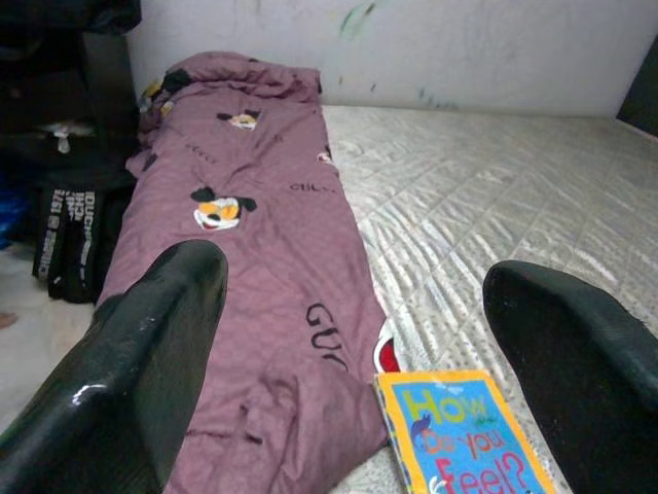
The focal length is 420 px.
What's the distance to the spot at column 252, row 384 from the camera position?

Approximately 18.6 in.

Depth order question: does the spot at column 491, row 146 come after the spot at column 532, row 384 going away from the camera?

Yes.

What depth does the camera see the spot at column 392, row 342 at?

Approximately 22.3 in.

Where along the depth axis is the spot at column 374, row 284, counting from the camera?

Approximately 27.4 in.

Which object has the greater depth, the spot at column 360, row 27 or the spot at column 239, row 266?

The spot at column 360, row 27.

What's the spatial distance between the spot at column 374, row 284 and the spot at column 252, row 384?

Approximately 11.4 in.

